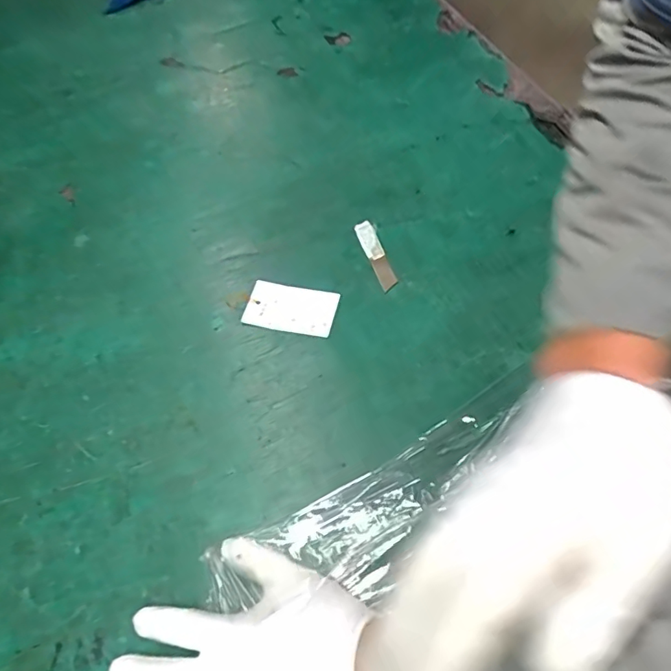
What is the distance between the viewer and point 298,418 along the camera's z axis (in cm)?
44.7

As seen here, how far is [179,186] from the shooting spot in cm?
61.3

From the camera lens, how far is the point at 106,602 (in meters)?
0.369

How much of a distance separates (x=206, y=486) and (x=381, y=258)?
284 millimetres

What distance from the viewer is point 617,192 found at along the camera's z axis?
0.893 feet

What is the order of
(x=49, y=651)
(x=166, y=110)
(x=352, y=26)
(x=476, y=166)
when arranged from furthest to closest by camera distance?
(x=352, y=26)
(x=166, y=110)
(x=476, y=166)
(x=49, y=651)

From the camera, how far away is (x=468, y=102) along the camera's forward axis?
66.2 centimetres

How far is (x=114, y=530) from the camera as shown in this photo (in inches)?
15.63

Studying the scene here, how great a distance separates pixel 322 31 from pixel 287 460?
2.208ft

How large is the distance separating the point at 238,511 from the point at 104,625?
0.118 meters

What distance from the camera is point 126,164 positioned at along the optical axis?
62.5 cm

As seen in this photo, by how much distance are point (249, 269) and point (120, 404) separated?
189mm

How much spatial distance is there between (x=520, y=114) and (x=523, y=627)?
0.631 metres

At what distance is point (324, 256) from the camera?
1.790 feet

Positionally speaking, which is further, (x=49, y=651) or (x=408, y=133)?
(x=408, y=133)

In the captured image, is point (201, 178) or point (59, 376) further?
point (201, 178)

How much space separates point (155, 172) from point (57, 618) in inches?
18.78

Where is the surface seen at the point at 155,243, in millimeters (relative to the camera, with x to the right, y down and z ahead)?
(-201, -103, 563)

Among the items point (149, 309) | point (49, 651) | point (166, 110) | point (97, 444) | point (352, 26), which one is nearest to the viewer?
point (49, 651)

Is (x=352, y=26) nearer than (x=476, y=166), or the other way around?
(x=476, y=166)

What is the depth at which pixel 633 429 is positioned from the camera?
22.4 cm

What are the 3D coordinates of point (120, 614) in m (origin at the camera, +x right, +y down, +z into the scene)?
(-0.155, 0.202, 0.364)

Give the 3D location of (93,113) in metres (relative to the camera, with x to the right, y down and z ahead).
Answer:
(-0.322, -0.296, 0.671)
